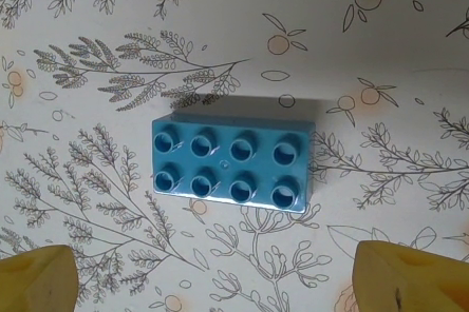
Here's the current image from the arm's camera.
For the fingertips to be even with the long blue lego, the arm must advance 6.5 cm.
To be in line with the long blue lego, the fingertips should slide 0.8 cm right.
